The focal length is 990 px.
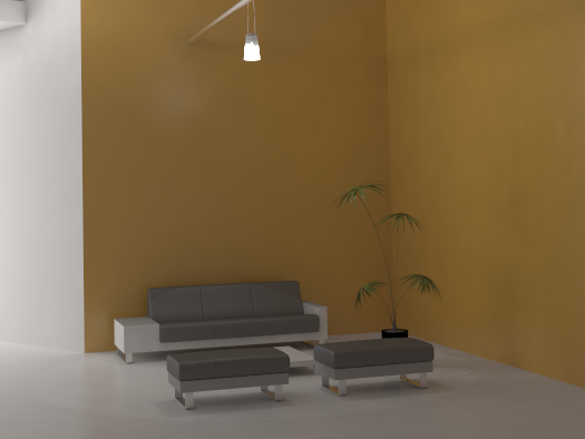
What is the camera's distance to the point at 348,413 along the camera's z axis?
27.4 ft

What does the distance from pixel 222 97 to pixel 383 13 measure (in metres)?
2.53

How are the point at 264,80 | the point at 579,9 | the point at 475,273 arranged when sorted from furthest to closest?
the point at 264,80 → the point at 475,273 → the point at 579,9

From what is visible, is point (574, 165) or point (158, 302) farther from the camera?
point (158, 302)

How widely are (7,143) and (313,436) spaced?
715 cm

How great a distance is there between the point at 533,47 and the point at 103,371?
5.60 m

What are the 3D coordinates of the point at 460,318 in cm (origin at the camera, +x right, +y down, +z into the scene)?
(193, 112, 1143)

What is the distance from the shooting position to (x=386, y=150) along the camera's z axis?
1316 centimetres

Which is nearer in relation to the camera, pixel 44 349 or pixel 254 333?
pixel 254 333

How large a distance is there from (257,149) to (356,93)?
1558 millimetres

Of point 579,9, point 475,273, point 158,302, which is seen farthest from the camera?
point 158,302

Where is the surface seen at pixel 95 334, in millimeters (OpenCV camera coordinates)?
(-2364, 1374, 12005)

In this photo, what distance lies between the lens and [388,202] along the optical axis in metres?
13.2

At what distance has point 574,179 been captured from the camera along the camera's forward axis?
918cm

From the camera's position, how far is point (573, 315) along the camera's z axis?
9.30 meters

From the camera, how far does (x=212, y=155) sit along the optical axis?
12.4 m

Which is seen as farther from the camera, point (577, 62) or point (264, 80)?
point (264, 80)

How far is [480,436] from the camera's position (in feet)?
24.6

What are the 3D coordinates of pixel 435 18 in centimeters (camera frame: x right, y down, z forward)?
(172, -242, 1176)

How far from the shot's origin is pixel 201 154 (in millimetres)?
12373

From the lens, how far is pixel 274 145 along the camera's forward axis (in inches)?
499

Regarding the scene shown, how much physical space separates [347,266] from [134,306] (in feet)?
9.22

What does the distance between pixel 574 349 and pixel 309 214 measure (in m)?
4.46
